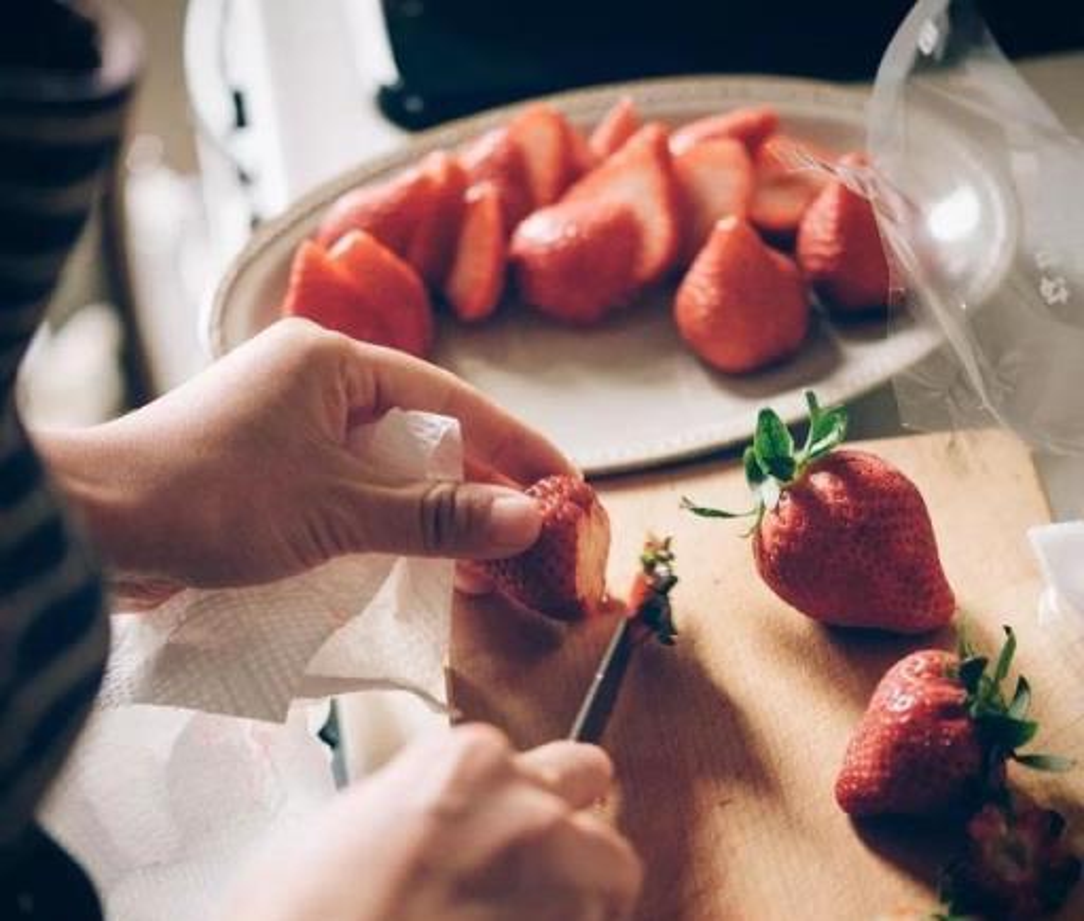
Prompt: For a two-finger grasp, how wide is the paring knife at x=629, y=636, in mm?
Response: Approximately 16 mm.

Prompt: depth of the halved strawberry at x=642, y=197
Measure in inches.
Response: Around 31.0 in.

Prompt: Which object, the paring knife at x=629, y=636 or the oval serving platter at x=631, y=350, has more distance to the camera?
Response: It's the oval serving platter.

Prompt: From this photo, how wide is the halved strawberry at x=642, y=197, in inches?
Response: It's about 1.5 in across.

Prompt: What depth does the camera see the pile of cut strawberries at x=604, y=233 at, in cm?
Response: Around 77.9 cm.

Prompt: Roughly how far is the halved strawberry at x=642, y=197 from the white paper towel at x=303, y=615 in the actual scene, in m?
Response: That's roughly 0.235 m.

